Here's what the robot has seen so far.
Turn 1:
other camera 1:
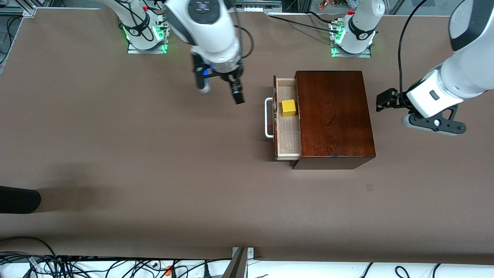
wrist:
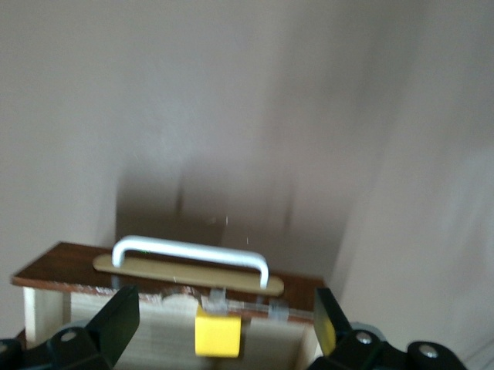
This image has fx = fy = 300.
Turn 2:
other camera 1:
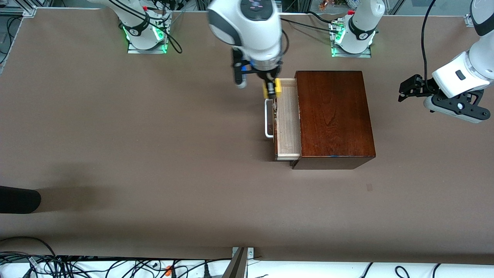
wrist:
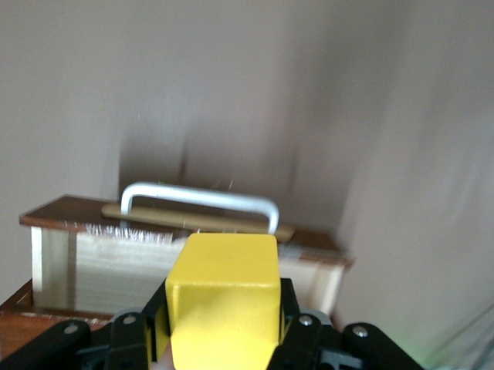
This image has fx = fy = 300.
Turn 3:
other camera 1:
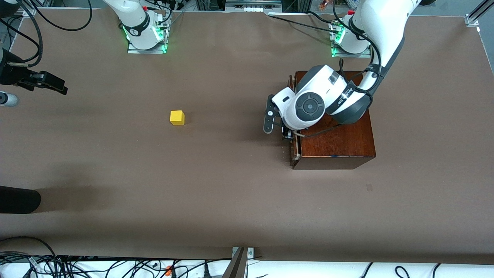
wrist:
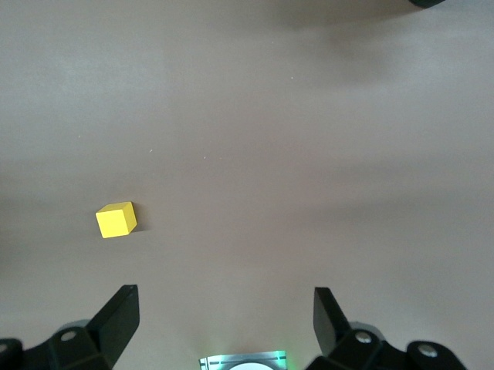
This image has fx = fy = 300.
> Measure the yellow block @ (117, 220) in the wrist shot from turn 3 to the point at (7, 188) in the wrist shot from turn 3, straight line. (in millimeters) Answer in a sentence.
The segment joining the yellow block @ (117, 220) in the wrist shot from turn 3 and the point at (7, 188) in the wrist shot from turn 3 has a length of 236 millimeters.
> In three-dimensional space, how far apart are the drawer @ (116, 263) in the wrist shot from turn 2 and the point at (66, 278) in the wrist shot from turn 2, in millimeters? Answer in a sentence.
The direct distance between the drawer @ (116, 263) in the wrist shot from turn 2 and the point at (66, 278) in the wrist shot from turn 2 works out to 64 millimeters.
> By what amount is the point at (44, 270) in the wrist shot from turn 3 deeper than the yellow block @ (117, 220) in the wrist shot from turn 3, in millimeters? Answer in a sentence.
From the viewpoint, the point at (44, 270) in the wrist shot from turn 3 is farther than the yellow block @ (117, 220) in the wrist shot from turn 3 by approximately 81 millimeters.
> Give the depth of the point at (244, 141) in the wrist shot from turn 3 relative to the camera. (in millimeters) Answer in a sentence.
The point at (244, 141) in the wrist shot from turn 3 is at a depth of 549 millimeters.
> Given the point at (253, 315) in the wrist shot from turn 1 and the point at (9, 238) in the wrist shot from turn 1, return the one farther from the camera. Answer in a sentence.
Comparing how far the point at (253, 315) in the wrist shot from turn 1 and the point at (9, 238) in the wrist shot from turn 1 are from the camera, the farther is the point at (9, 238) in the wrist shot from turn 1.
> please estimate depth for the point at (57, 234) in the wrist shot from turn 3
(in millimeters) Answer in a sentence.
The depth of the point at (57, 234) in the wrist shot from turn 3 is 586 millimeters.
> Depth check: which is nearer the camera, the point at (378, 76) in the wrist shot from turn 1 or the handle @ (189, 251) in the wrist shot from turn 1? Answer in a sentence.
Comparing how far the point at (378, 76) in the wrist shot from turn 1 and the handle @ (189, 251) in the wrist shot from turn 1 are from the camera, the nearer is the handle @ (189, 251) in the wrist shot from turn 1.
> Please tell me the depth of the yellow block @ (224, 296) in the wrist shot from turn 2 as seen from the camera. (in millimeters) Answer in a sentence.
The z-distance from the camera to the yellow block @ (224, 296) in the wrist shot from turn 2 is 123 millimeters.
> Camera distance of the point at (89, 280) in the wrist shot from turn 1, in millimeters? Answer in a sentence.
From where the picture was taken, the point at (89, 280) in the wrist shot from turn 1 is about 289 millimeters away.
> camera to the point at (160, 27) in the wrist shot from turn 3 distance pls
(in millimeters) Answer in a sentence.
Measured from the camera, the point at (160, 27) in the wrist shot from turn 3 is 498 millimeters away.
